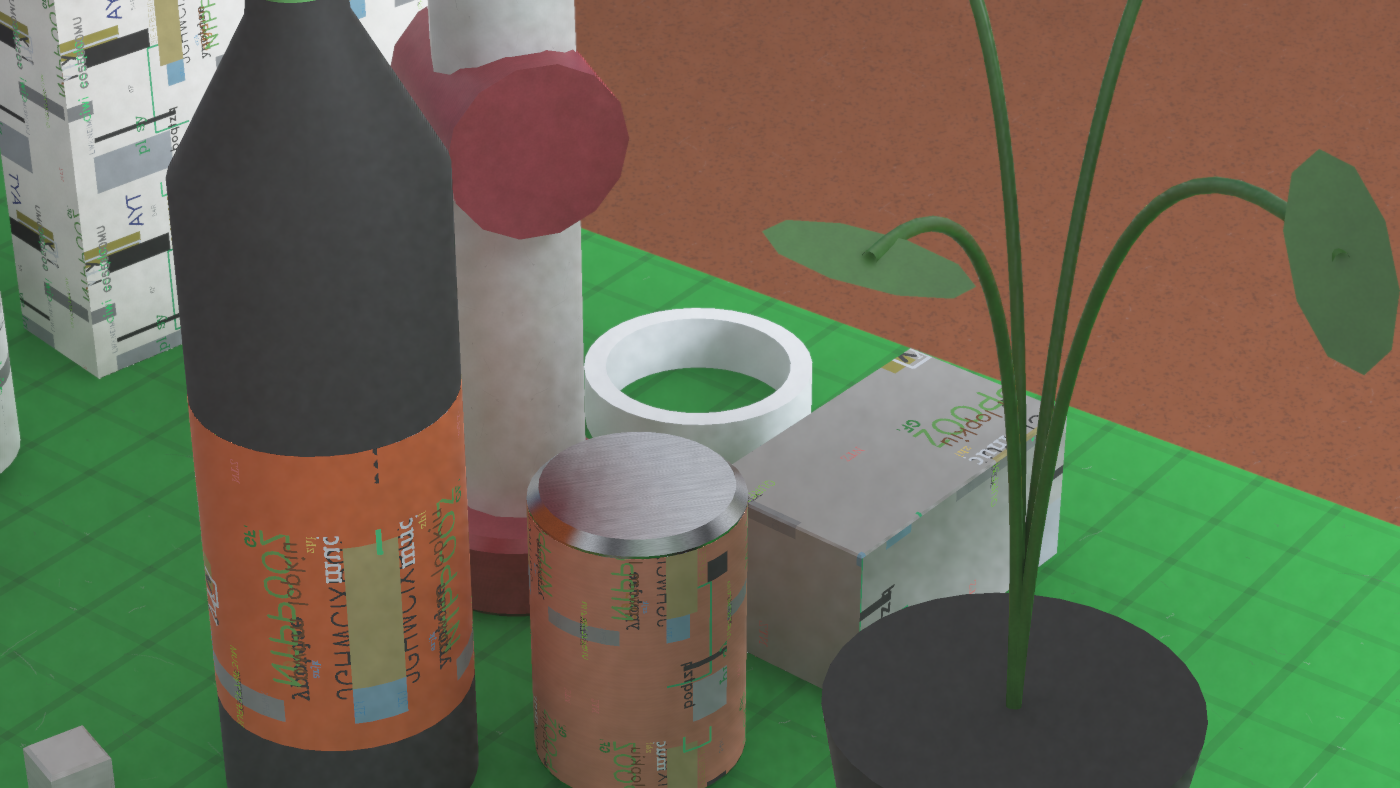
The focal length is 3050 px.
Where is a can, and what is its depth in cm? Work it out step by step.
Location: (638, 612)
Endpoints: (530, 610), (746, 610)
Apparent span = 746 - 530 = 216 px
Actual span ≈ 7.2 cm
Distance from the camera = focal length · actual span / apparent span = 3050 · 7.2 / 216 = 101.7 cm
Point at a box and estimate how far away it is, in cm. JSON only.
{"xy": [880, 509], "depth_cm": 108.4}
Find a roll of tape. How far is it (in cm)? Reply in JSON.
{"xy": [698, 349], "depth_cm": 129.1}
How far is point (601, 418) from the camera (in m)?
1.234
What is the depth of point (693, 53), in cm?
309.8
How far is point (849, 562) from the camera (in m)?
1.064
